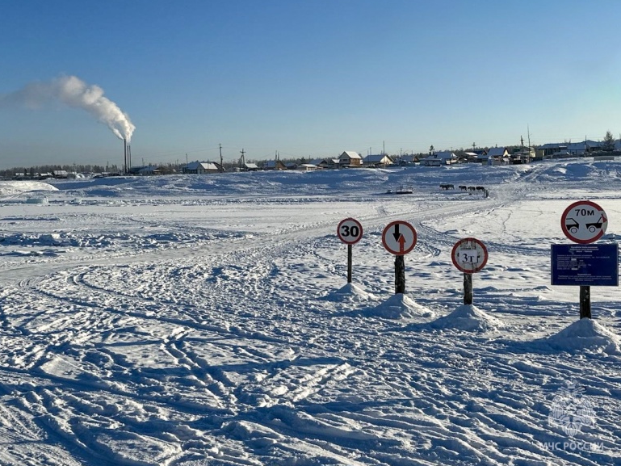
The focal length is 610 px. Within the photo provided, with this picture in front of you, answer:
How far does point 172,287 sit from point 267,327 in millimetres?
3934

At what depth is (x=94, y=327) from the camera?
8.41 metres

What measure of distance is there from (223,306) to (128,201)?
43.3 m

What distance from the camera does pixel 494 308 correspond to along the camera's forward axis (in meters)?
9.45

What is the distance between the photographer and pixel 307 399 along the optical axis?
215 inches

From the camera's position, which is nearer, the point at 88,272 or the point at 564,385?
the point at 564,385

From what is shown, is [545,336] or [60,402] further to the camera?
[545,336]

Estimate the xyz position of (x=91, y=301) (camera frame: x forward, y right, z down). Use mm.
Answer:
(10284, -3683, 1155)

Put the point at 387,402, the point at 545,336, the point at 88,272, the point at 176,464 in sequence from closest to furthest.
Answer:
1. the point at 176,464
2. the point at 387,402
3. the point at 545,336
4. the point at 88,272

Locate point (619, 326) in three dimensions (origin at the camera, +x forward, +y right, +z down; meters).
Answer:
(7.99, 4.06, 1.23)

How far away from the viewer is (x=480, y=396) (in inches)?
213

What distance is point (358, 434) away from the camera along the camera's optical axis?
4652mm

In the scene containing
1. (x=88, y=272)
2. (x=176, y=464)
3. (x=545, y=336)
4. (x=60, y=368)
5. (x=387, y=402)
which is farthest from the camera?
(x=88, y=272)

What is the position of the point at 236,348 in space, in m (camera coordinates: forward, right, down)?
(7.22, -0.88, 1.37)

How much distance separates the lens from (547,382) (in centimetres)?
578

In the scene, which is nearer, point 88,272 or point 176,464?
point 176,464

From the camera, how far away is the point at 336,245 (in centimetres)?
1897

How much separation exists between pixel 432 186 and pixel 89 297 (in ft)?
199

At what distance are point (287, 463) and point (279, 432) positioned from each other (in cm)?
52

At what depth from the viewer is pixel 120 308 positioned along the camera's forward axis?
9.70 m

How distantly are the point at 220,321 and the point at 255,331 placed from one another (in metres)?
0.82

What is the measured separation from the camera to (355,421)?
494 centimetres

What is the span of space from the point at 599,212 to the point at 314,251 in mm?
10758
